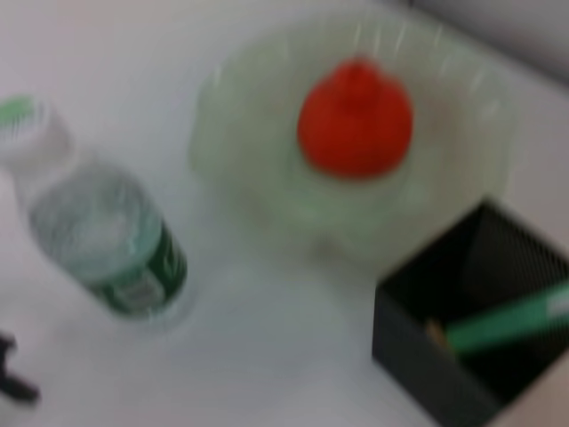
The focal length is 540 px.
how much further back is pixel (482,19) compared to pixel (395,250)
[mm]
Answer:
Pixel (482,19) is 91 mm farther back.
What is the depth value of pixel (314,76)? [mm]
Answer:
Pixel (314,76) sits about 449 mm away.
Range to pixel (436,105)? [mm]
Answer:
Approximately 442 mm.
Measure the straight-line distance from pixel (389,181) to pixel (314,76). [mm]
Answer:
Approximately 115 mm.
